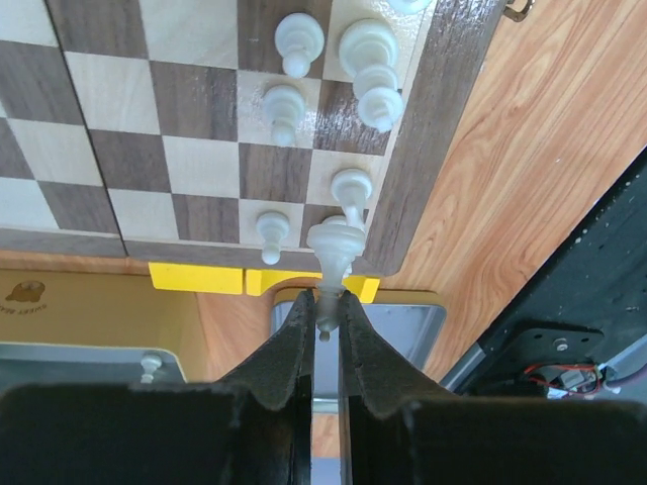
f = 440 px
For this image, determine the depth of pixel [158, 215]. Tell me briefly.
Its depth is about 20.7 cm.
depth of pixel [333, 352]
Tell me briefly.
Depth: 9.7 cm.
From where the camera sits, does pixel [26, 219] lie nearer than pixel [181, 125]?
no
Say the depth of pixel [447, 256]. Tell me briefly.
I'd estimate 27.0 cm.
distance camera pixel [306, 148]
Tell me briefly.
Roughly 17.9 cm.
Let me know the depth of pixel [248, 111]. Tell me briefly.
Close to 16.6 cm.
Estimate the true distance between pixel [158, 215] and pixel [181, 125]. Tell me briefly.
They're about 5.4 cm apart.
